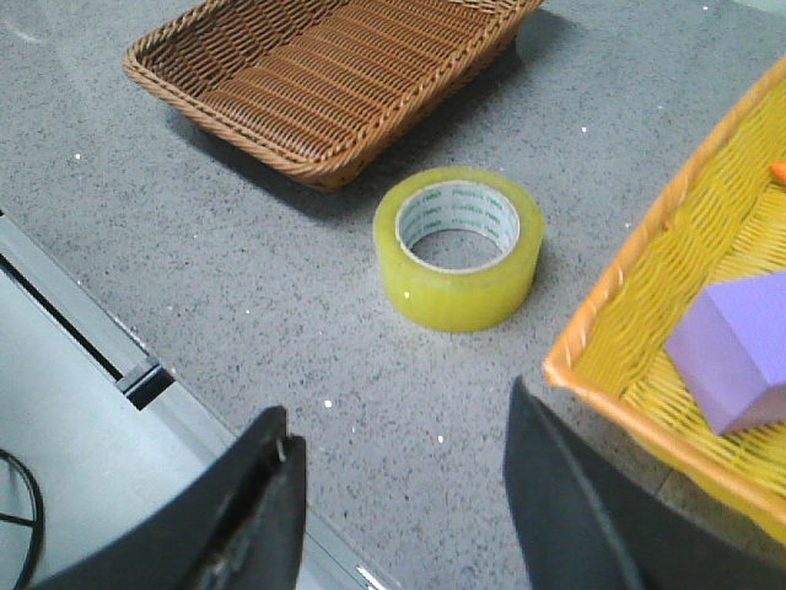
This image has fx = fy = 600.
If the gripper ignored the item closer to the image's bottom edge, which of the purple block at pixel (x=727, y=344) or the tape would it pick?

the tape

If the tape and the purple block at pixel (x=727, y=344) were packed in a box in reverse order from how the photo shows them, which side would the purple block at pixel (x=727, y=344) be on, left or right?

left

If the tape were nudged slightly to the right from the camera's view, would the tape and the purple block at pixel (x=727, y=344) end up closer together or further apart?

closer together

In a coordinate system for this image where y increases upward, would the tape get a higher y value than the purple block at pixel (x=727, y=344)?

yes

